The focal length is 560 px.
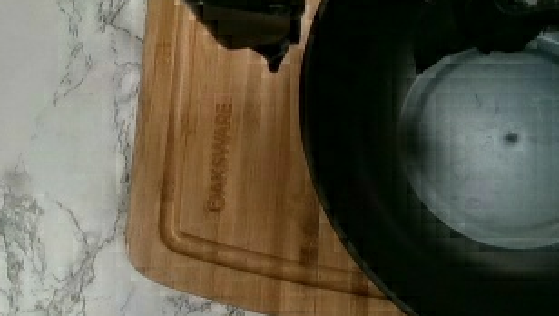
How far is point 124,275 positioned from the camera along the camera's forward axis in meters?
0.264

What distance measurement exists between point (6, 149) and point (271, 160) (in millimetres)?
140

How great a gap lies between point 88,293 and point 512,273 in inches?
7.42

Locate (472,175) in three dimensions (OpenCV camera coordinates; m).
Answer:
(0.081, 0.007, 0.241)

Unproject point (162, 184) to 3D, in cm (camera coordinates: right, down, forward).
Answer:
(-5.2, 1.2, 24.8)

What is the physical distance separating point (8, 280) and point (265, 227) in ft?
0.438

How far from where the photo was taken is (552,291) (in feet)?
0.735

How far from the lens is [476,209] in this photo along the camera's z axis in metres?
0.239

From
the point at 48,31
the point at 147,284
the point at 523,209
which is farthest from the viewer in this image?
the point at 48,31

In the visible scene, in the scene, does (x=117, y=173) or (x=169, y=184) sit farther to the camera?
(x=117, y=173)

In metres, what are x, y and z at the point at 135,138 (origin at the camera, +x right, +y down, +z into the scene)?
(-0.066, -0.009, 0.254)

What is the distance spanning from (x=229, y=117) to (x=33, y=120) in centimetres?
10.7

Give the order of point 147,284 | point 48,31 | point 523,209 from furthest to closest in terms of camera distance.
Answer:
point 48,31, point 147,284, point 523,209

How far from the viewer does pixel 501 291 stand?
22.3 centimetres

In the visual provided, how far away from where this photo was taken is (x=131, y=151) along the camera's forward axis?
0.896ft

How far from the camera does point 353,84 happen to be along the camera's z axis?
0.742 ft

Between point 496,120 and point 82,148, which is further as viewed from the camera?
point 82,148

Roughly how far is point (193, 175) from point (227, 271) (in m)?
0.045

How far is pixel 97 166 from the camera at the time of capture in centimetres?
27.3

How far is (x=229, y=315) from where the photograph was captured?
25.6 centimetres

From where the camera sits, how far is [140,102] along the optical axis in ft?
0.839

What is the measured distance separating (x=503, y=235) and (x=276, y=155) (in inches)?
3.91

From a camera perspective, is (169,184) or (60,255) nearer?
(169,184)
